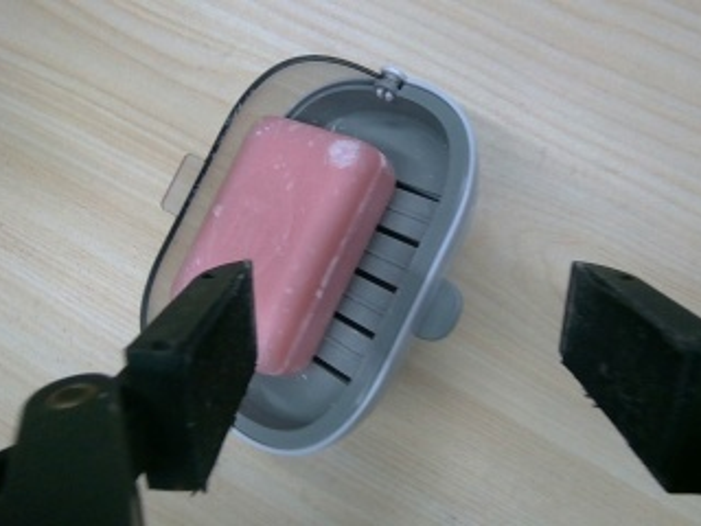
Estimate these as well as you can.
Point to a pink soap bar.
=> (288, 235)
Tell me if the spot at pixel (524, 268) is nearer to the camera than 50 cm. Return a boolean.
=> True
